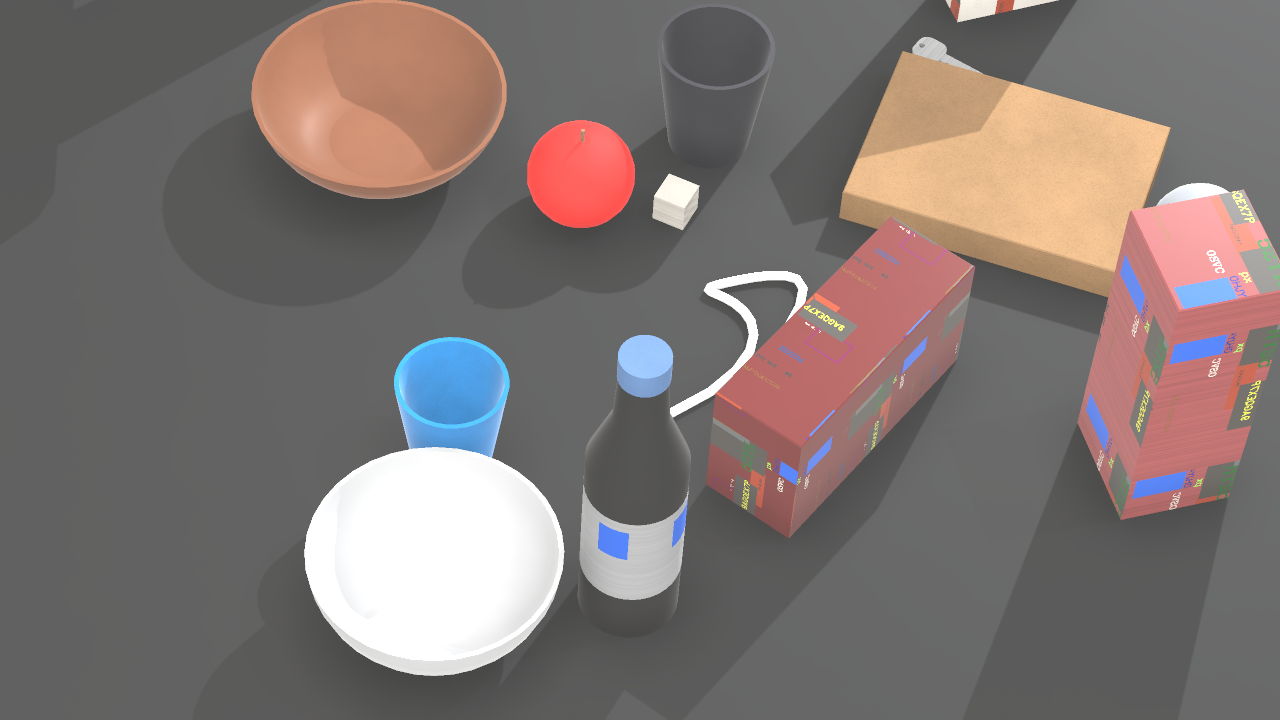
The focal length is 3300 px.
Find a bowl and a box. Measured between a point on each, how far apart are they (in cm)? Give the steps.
Bowl: at (434, 559), depth ≈ 197.2 cm
Box: at (838, 376), depth ≈ 195.9 cm
Offset in the image plane ≈ 26.4 cm
Depth offset = 197.2 - 195.9 = 1.3 cm
Distance = sqrt(offset in the image plane^2 + depth offset^2) = sqrt(26.4^2 + 1.3^2) = 26.4 cm
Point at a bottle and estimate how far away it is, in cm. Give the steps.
Pixel: (634, 499)
Opposite edges: (583, 482), (688, 489)
Apparent size = sqrt((688 - 583)^2 + (489 - 482)^2) = 105 px
Physical size ≈ 5.9 cm
Depth = focal length * physical size / apparent size = 3300 * 5.9 / 105 = 185.4 cm
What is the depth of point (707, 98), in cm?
211.2
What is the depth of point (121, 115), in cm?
218.5
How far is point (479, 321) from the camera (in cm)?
209.1
